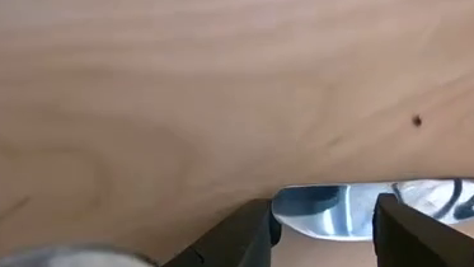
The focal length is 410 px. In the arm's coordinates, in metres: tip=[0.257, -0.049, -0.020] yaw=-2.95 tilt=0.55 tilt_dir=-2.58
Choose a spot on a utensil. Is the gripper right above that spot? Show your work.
Utensil: at (324, 211)
Where the gripper would land: (317, 213)
Error right in the image ≈ 0.002 m
Error up in the image ≈ 0.001 m
Image right, in the arm's axes = (cos(yaw), sin(yaw)) = (cos(-2.95), sin(-2.95)) = (-0.982, -0.190)
Image up, in the arm's axes = (-sin(yaw), cos(yaw)) = (0.190, -0.982)
Move = error right * image right + error up * image up = 0.002 * (-0.982, -0.190) + 0.001 * (0.190, -0.982) = (-0.002, -0.001) m
Goal = tip + move = (0.257, -0.049) + (-0.002, -0.001) = (0.255, -0.050) m
Distance to move = sqrt((-0.002)^2 + (-0.001)^2) = 0.002 m
Lined up (within 0.02 m)? 0.002 < 0.02, so yes
